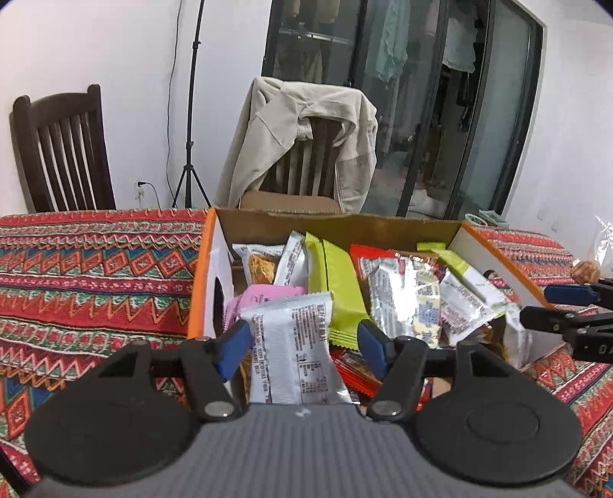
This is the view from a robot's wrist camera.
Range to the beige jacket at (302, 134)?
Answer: 96.3 centimetres
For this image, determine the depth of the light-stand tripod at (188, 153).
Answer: 136.1 centimetres
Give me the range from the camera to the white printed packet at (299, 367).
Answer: 15.1 centimetres
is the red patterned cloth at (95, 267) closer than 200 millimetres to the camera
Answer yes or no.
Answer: No
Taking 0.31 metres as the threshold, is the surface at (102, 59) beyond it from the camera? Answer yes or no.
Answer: Yes
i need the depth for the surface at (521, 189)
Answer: 200.3 centimetres
